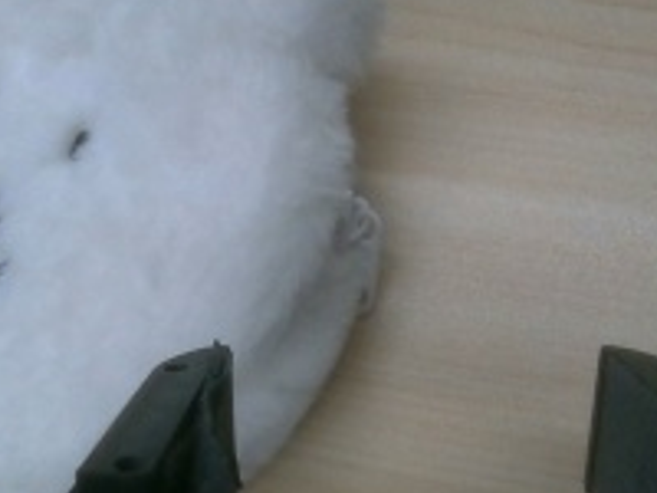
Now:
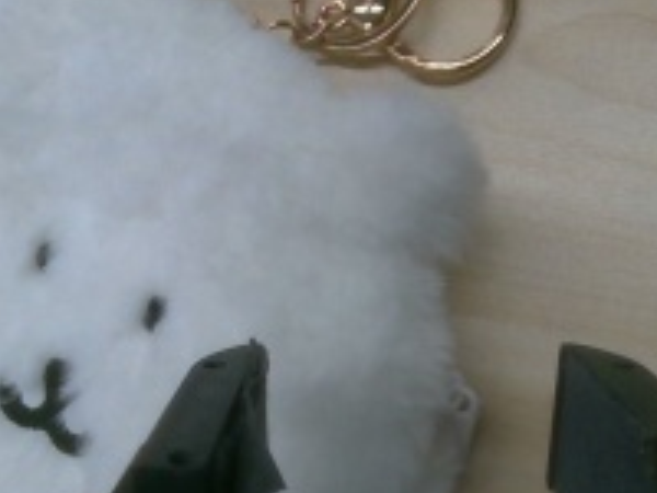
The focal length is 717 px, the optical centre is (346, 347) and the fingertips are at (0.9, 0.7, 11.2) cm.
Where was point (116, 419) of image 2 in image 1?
[35, 237]
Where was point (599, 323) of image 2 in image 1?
[498, 171]
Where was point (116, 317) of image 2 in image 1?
[42, 141]
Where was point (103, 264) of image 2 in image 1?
[35, 97]
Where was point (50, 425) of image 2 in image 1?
out of view
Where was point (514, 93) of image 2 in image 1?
out of view
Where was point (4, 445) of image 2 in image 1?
out of view
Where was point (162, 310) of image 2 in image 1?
[86, 135]
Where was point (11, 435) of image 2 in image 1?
out of view
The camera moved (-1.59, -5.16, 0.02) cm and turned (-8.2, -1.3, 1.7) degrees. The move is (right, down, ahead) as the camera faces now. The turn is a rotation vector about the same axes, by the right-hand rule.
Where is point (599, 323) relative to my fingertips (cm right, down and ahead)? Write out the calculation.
In image 1: (498, 171)
Lens distortion: small
Corrected for the turn = (498, 171) rotated by (8.2, 1.3, -1.7) degrees = (516, 51)
Shift in y = 51 - 323 = -272 px
Pixels from centre = 51 - 347 = -296 px
Depth = (focal length * move down - pixels from centre * move ahead) / shift = (717 * (-5.16) - (-296) * 0.02) / (-272) = (-3699.72 - (-5.92)) / (-272) = -3693.8 / (-272) = 13.6 cm
Right of the camera = (x - centre x) * depth / focal length = (599 - 346) * 13.6 / 717 = 4.8 cm
Down from the camera = (y - centre y) * depth / focal length = (323 - 347) * 13.6 / 717 = -0.5 cm
Offset = (right, down, depth) - fingertips = (4.8, -0.5, 13.6) - (0.9, 0.7, 11.2) = (3.9, -1.2, 2.4) cm
If I closed now, would that point be between the fingertips? no
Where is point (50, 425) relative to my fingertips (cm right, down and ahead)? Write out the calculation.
In image 1: out of view, so can't triangulate
Estimated depth: about 15.0 cm
Right of the camera = (x - centre x) * depth / focal length = (50 - 346) * 15.0 / 717 = -6.2 cm
Down from the camera = (y - centre y) * depth / focal length = (425 - 347) * 15.0 / 717 = 1.6 cm
Offset = (right, down, depth) - fingertips = (-6.2, 1.6, 15.0) - (0.9, 0.7, 11.2) = (-7.1, 0.9, 3.8) cm
If I closed now, would that point be between the fingertips? no
